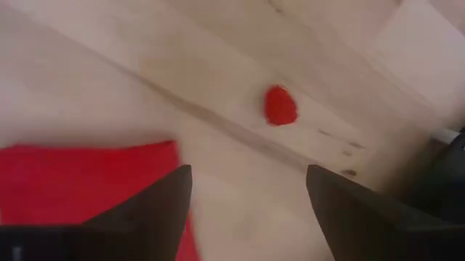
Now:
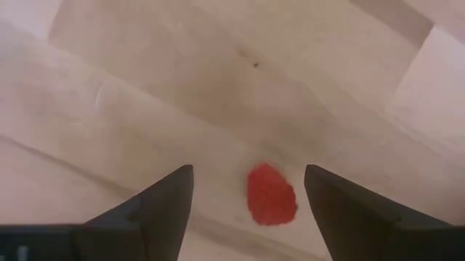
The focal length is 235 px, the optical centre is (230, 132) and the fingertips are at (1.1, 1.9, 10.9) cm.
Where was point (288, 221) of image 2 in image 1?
[291, 124]
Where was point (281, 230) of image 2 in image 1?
[284, 132]
